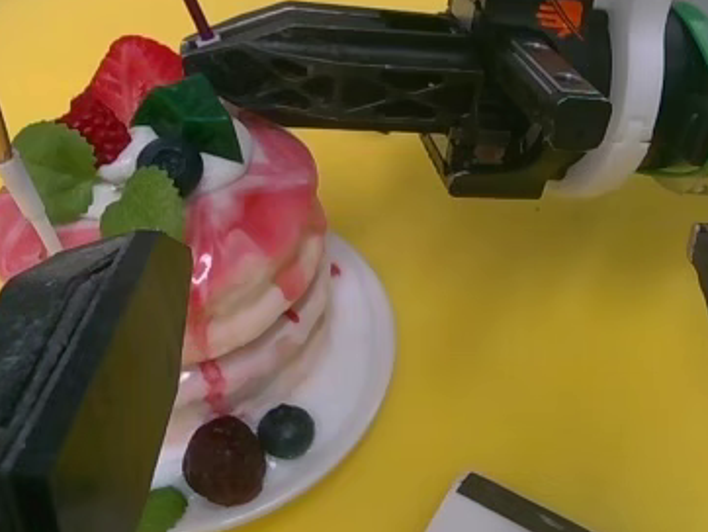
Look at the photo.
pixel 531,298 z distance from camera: 25.7 cm
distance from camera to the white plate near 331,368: 22.5 cm
